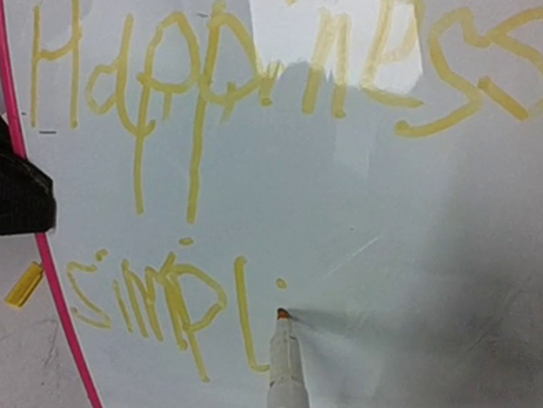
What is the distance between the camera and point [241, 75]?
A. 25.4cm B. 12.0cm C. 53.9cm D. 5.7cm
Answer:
B
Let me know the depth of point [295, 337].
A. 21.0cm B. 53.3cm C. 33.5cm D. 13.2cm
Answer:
D
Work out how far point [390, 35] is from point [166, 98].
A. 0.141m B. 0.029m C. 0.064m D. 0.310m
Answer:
C
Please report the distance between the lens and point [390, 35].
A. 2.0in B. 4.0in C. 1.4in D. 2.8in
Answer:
B
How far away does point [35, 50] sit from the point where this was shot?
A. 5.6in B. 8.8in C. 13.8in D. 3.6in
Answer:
A
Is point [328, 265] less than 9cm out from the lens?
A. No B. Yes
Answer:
A
